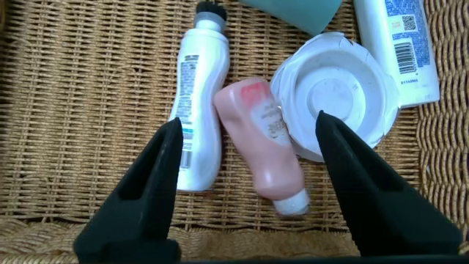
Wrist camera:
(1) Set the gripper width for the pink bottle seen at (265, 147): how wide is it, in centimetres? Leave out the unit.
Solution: 4
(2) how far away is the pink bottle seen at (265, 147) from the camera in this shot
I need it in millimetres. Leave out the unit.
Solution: 173
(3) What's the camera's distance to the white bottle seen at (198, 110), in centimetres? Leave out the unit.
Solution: 18
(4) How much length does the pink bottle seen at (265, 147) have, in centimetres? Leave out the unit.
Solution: 11
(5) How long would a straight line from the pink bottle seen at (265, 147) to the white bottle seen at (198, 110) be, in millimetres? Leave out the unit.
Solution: 56
